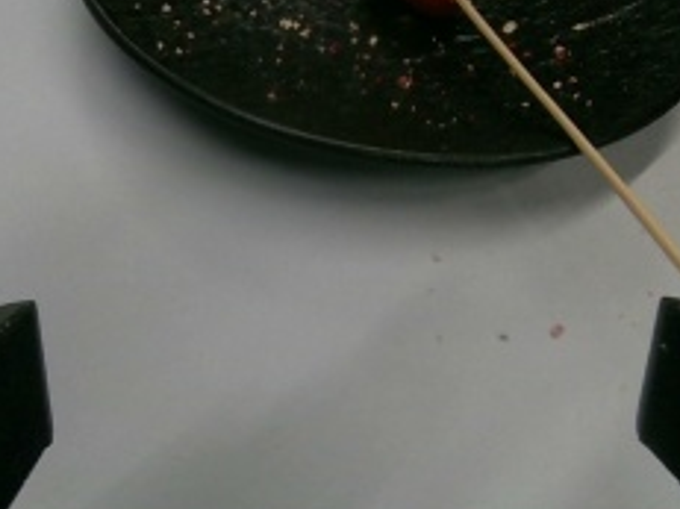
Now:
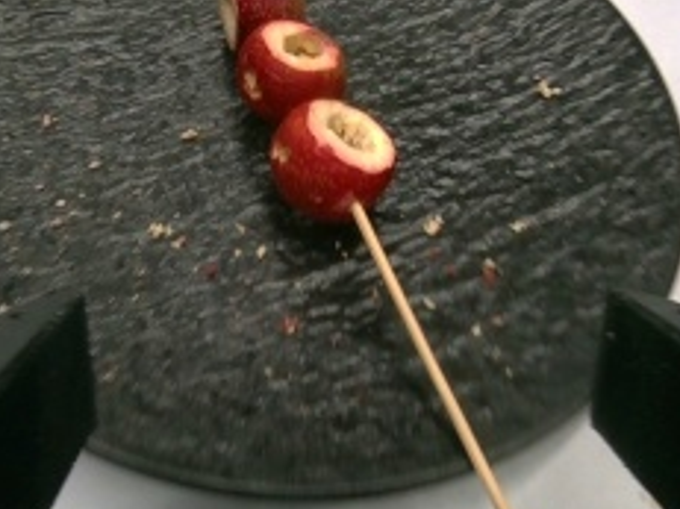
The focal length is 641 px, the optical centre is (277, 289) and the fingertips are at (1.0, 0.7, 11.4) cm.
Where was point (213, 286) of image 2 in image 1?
[338, 61]
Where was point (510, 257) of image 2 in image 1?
[576, 45]
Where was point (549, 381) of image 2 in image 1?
[620, 107]
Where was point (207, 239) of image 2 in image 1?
[328, 33]
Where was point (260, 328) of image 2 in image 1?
[382, 85]
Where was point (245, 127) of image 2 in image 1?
out of view
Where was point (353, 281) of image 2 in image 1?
[450, 61]
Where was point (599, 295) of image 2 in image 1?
[654, 60]
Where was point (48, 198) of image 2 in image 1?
out of view
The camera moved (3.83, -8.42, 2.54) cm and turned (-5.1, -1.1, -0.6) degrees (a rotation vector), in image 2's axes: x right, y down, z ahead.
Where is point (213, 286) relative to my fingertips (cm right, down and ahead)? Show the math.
In image 1: (338, 61)
Lens distortion: small
Without the rotation = (338, 61) rotated by (5.1, 1.1, 0.6) degrees = (356, -5)
Shift in y = -5 - 286 = -291 px
Pixels from centre = -5 - 289 = -294 px
Depth = (focal length * move down - pixels from centre * move ahead) / shift = (641 * (-8.42) - (-294) * 2.54) / (-291) = (-5397.22 - (-746.76)) / (-291) = -4650.46 / (-291) = 16.0 cm
Right of the camera = (x - centre x) * depth / focal length = (213 - 277) * 16.0 / 641 = -1.6 cm
Down from the camera = (y - centre y) * depth / focal length = (286 - 289) * 16.0 / 641 = -0.1 cm
From the fingertips = (right, down, depth) - fingertips = (-1.6, -0.1, 16.0) - (1.0, 0.7, 11.4) = (-2.6, -0.8, 4.6) cm
Between the fingers? no
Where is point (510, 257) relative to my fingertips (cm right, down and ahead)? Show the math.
In image 1: (576, 45)
Lens distortion: small
Without the rotation = (576, 45) rotated by (5.1, 1.1, 0.6) degrees = (606, -22)
Shift in y = -22 - 257 = -279 px
Pixels from centre = -22 - 289 = -311 px
Depth = (focal length * move down - pixels from centre * move ahead) / shift = (641 * (-8.42) - (-311) * 2.54) / (-279) = (-5397.22 - (-789.94)) / (-279) = -4607.28 / (-279) = 16.5 cm
Right of the camera = (x - centre x) * depth / focal length = (510 - 277) * 16.5 / 641 = 6.0 cm
Down from the camera = (y - centre y) * depth / focal length = (257 - 289) * 16.5 / 641 = -0.8 cm
From the fingertips = (right, down, depth) - fingertips = (6.0, -0.8, 16.5) - (1.0, 0.7, 11.4) = (5.0, -1.5, 5.1) cm
Between the fingers? no
